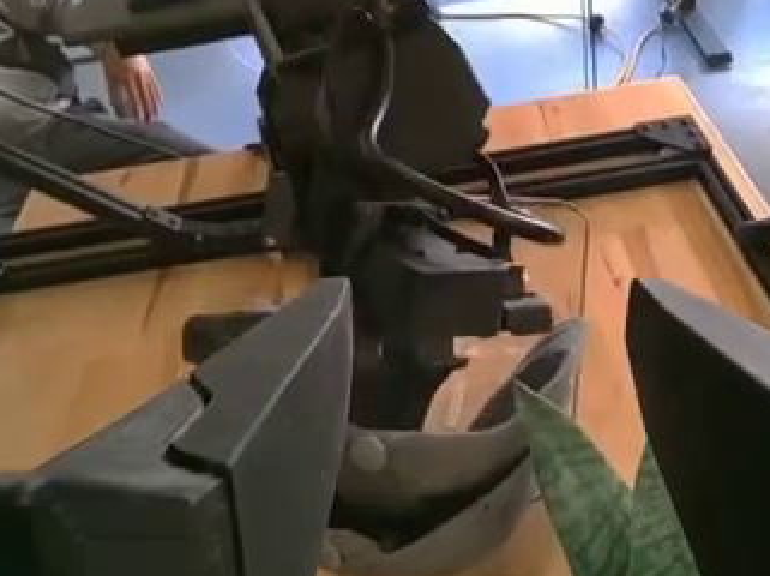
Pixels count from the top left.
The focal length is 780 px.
For pointing at the grey hat @ column 432, row 488, the required shift in the wrist image is down.
The side-to-side move that centers the gripper on the grey hat @ column 432, row 488 is 0.8 cm to the left.
Only counting the approach direction, the grey hat @ column 432, row 488 is forward of the fingertip plane by 20.4 cm.
